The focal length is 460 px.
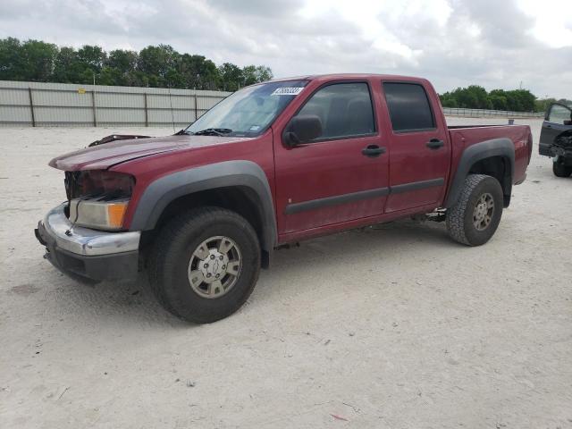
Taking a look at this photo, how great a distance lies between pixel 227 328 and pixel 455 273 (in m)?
2.27

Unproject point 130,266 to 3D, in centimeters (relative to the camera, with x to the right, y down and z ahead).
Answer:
(-100, 34, 294)

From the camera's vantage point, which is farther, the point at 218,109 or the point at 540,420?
the point at 218,109

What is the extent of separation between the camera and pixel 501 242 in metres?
5.30

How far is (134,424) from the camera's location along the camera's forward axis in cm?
227

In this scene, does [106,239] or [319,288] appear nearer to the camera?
[106,239]

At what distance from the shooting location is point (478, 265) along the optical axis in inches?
178

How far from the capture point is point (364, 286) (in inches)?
157

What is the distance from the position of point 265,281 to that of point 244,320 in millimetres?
787

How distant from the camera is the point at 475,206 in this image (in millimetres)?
4977

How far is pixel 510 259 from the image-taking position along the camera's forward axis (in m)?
4.71

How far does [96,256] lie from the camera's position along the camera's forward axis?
112 inches

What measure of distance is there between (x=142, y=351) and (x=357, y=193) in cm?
215

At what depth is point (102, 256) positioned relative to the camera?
286 centimetres

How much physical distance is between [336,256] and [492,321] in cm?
177

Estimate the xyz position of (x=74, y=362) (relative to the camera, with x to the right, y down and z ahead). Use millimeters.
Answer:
(-1293, 905, 2805)

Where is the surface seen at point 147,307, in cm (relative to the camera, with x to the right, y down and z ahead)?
(-107, 73, 356)

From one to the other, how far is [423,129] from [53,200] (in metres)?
5.32

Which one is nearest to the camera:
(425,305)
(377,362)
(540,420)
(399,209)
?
(540,420)

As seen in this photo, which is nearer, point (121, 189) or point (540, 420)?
point (540, 420)

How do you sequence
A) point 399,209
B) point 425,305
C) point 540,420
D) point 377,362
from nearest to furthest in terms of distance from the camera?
1. point 540,420
2. point 377,362
3. point 425,305
4. point 399,209

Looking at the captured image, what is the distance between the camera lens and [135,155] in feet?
10.2

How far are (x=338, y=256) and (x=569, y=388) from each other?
8.19ft
